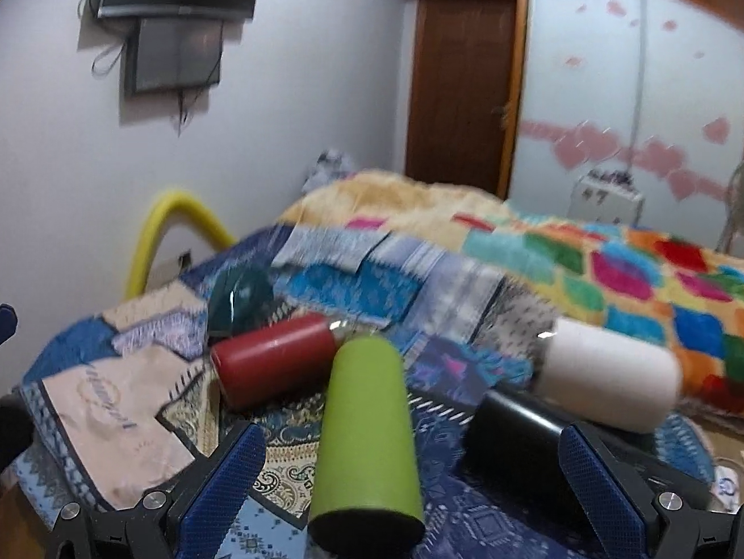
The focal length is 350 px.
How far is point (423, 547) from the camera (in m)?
0.191
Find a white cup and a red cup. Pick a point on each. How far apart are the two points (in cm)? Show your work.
White cup: pixel (614, 376), depth ≈ 25.0 cm
Red cup: pixel (276, 359), depth ≈ 27.4 cm
Gap in the image plane ≈ 27.7 cm
Depth gap = 27.4 − 25.0 = 2.4 cm
Straight-line distance = √(gap in the image plane² + depth gap²) = √(27.7² + 2.4²) = 27.8 cm
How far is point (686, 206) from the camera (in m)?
1.505
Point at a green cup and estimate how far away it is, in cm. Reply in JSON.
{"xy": [367, 441], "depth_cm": 19.2}
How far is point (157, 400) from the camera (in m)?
0.267
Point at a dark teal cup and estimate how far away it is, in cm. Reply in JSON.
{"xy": [239, 299], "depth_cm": 33.6}
